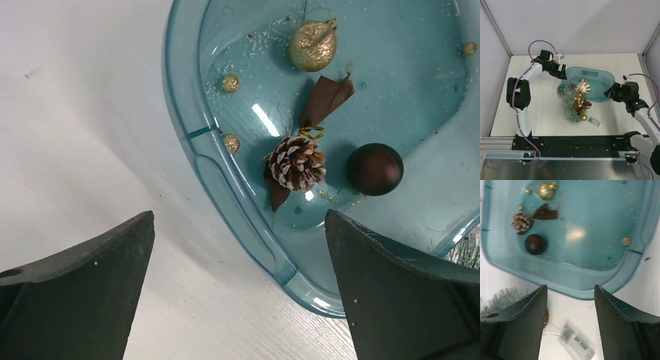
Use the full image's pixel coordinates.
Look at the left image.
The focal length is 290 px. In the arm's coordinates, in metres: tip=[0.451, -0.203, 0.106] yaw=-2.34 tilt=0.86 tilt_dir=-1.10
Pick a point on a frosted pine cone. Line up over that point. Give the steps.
Frosted pine cone: pixel (297, 162)
Going straight down, the gripper lands at: (226, 210)
Gap right in the image ≈ 0.065 m
Gap up in the image ≈ 0.027 m
Image right, in the arm's axes = (cos(yaw), sin(yaw)) = (cos(-2.34), sin(-2.34)) = (-0.696, -0.718)
Image up, in the arm's axes = (-sin(yaw), cos(yaw)) = (0.718, -0.696)
Move = gap right · image right + gap up · image up = 0.065 · (-0.696, -0.718) + 0.027 · (0.718, -0.696) = (-0.026, -0.065) m
Target = tip + move = (0.451, -0.203) + (-0.026, -0.065) = (0.425, -0.268) m
Length of the move = √((-0.026)² + (-0.065)²) = 0.070 m
Lined up to begin with (within 0.02 m)? 0.070 ≥ 0.02, so no
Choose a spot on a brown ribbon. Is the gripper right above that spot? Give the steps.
Brown ribbon: pixel (327, 98)
Going straight down, the gripper lands at: (226, 210)
Gap right in the image ≈ 0.107 m
Gap up in the image ≈ 0.080 m
Image right, in the arm's axes = (cos(yaw), sin(yaw)) = (cos(-2.34), sin(-2.34)) = (-0.696, -0.718)
Image up, in the arm's axes = (-sin(yaw), cos(yaw)) = (0.718, -0.696)
Move = gap right · image right + gap up · image up = 0.107 · (-0.696, -0.718) + 0.080 · (0.718, -0.696) = (-0.017, -0.133) m
Target = tip + move = (0.451, -0.203) + (-0.017, -0.133) = (0.434, -0.336) m
Length of the move = √((-0.017)² + (-0.133)²) = 0.134 m
Lined up (within 0.02 m)? 0.134 ≥ 0.02, so no
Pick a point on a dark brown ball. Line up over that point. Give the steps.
Dark brown ball: pixel (374, 168)
Going straight down, the gripper lands at: (226, 210)
Gap right in the image ≈ 0.140 m
Gap up in the image ≈ 0.019 m
Image right, in the arm's axes = (cos(yaw), sin(yaw)) = (cos(-2.34), sin(-2.34)) = (-0.696, -0.718)
Image up, in the arm's axes = (-sin(yaw), cos(yaw)) = (0.718, -0.696)
Move = gap right · image right + gap up · image up = 0.140 · (-0.696, -0.718) + 0.019 · (0.718, -0.696) = (-0.084, -0.114) m
Target = tip + move = (0.451, -0.203) + (-0.084, -0.114) = (0.367, -0.317) m
Length of the move = √((-0.084)² + (-0.114)²) = 0.142 m
Lined up to begin with (within 0.02 m)? 0.142 ≥ 0.02, so no
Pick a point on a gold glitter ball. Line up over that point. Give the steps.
Gold glitter ball: pixel (312, 45)
Going straight down, the gripper lands at: (226, 210)
Gap right in the image ≈ 0.085 m
Gap up in the image ≈ 0.117 m
Image right, in the arm's axes = (cos(yaw), sin(yaw)) = (cos(-2.34), sin(-2.34)) = (-0.696, -0.718)
Image up, in the arm's axes = (-sin(yaw), cos(yaw)) = (0.718, -0.696)
Move = gap right · image right + gap up · image up = 0.085 · (-0.696, -0.718) + 0.117 · (0.718, -0.696) = (0.025, -0.142) m
Target = tip + move = (0.451, -0.203) + (0.025, -0.142) = (0.476, -0.345) m
Length of the move = √(0.025² + (-0.142)²) = 0.144 m
Lined up to begin with (within 0.02 m)? 0.144 ≥ 0.02, so no
